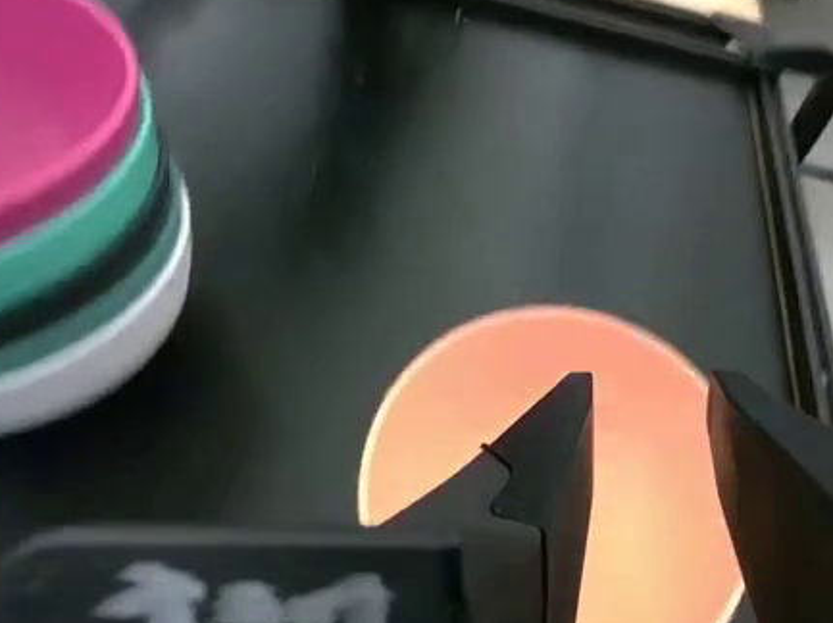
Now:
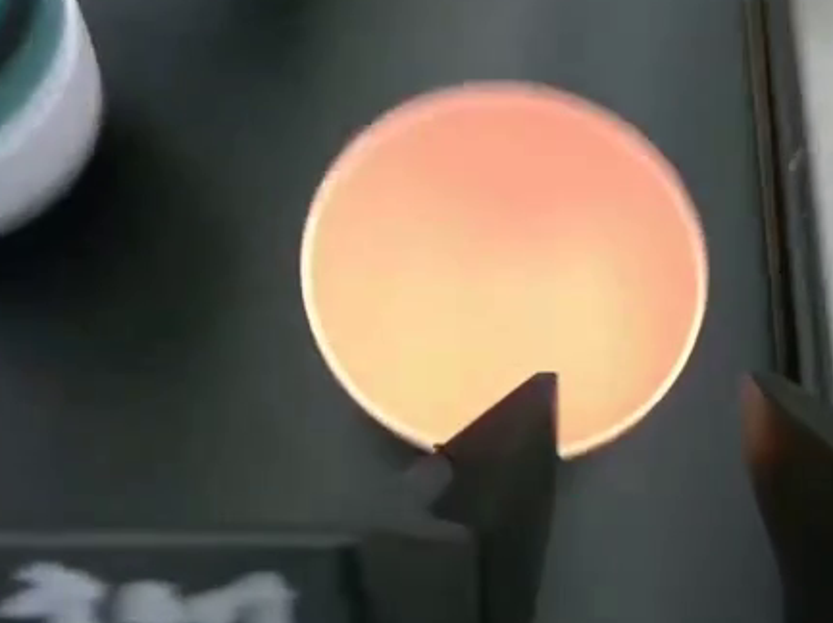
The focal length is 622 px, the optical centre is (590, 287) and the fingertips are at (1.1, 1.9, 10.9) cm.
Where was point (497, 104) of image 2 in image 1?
[546, 316]
